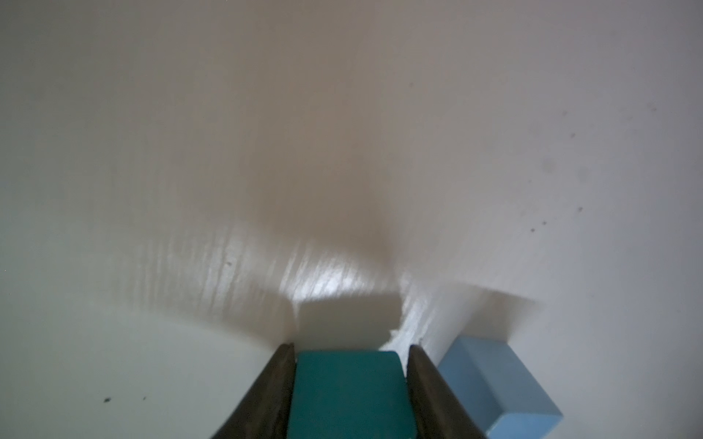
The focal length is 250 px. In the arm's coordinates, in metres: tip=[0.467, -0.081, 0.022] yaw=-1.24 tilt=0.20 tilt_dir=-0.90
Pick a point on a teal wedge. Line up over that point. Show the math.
Teal wedge: pixel (348, 392)
Where the gripper would land: (350, 357)
Error right in the picture ≈ -0.003 m
Error up in the picture ≈ 0.002 m
Picture right, in the arm's axes = (cos(yaw), sin(yaw)) = (cos(-1.24), sin(-1.24)) = (0.325, -0.946)
Picture up, in the arm's axes = (-sin(yaw), cos(yaw)) = (0.946, 0.325)
Move = error right × picture right + error up × picture up = -0.003 × (0.325, -0.946) + 0.002 × (0.946, 0.325) = (0.001, 0.003) m
Goal = tip + move = (0.467, -0.081) + (0.001, 0.003) = (0.468, -0.078) m
Distance to move = √(0.001² + 0.003²) = 0.003 m
Lined up already (within 0.02 m)? 0.003 < 0.02, so yes
